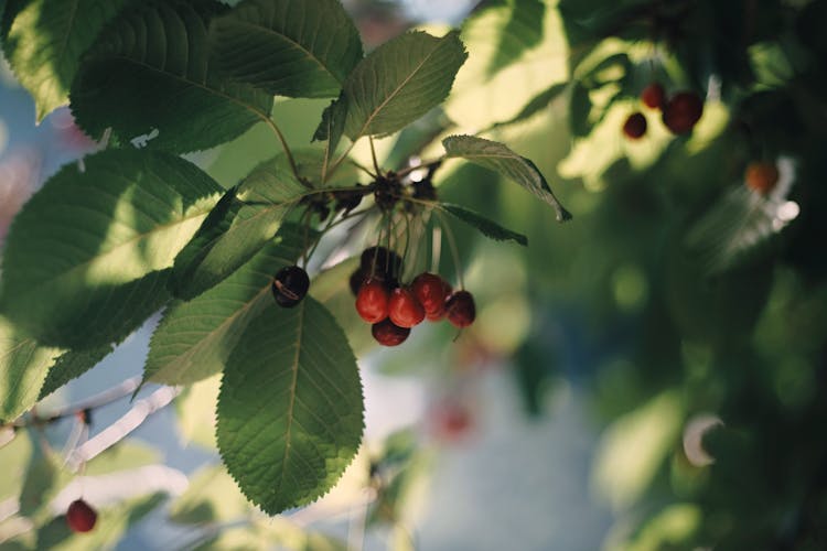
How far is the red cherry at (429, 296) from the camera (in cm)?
78.0
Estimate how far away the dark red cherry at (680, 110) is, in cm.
87.6
